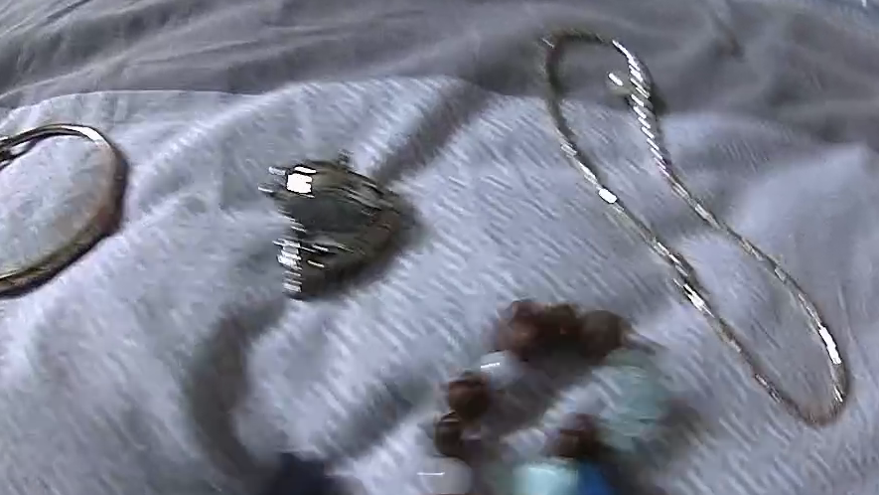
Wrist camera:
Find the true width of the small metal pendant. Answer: ~32 mm
